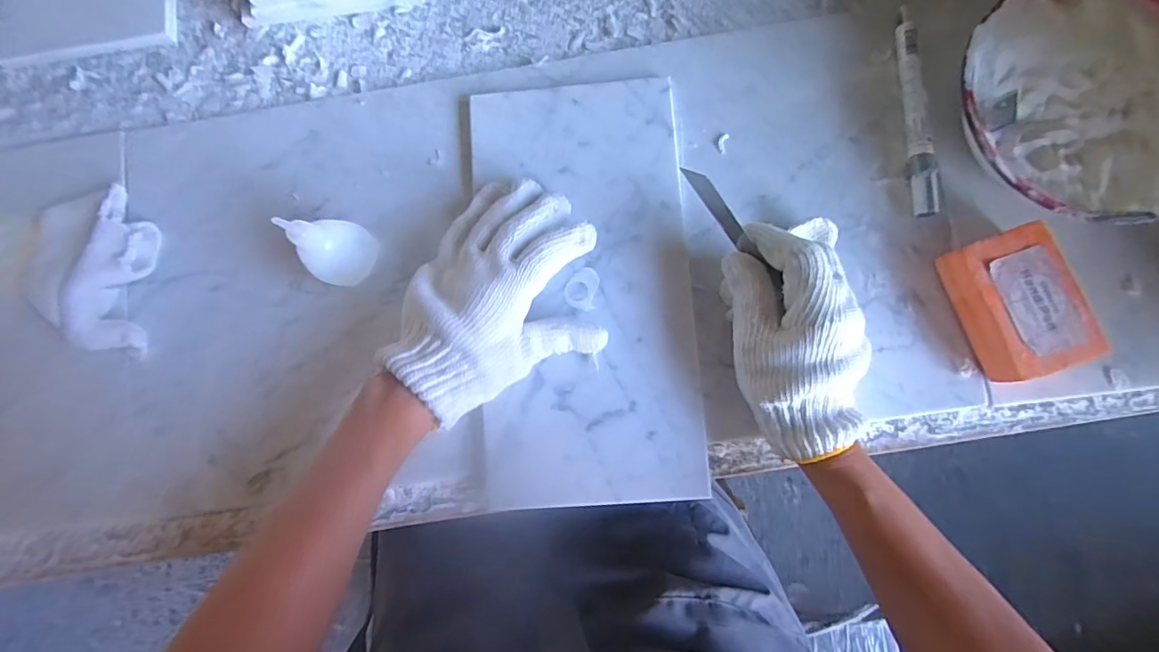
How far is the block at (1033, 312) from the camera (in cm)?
32.8
